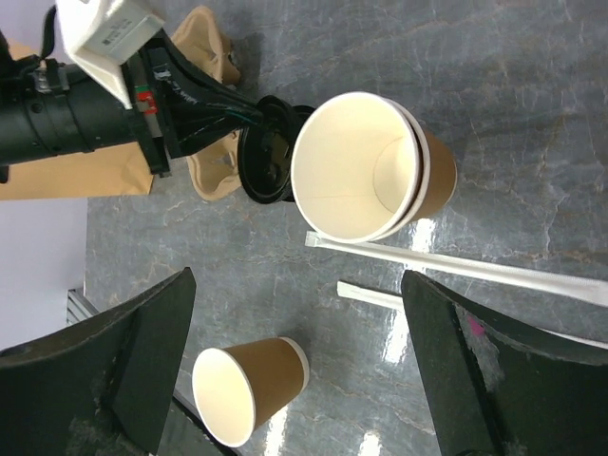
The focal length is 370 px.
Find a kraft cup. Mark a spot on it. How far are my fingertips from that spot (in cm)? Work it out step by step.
Where the fingertips would meet: at (297, 280), depth ~ 14.9 cm
Kraft cup: at (245, 382), depth ~ 31.2 cm
Ahead = object depth - fingertip depth = 31.2 - 14.9 = 16.3 cm
Right of the fingertips ~ -4.6 cm
Down from the fingertips ~ 10.9 cm
Distance = sqrt(ahead**2 + right**2 + down**2) = sqrt(16.3**2 + (-4.6)**2 + 10.9**2) = 20.1 cm
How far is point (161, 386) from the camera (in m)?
0.114
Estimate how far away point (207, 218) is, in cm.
48.7
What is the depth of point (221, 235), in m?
0.470
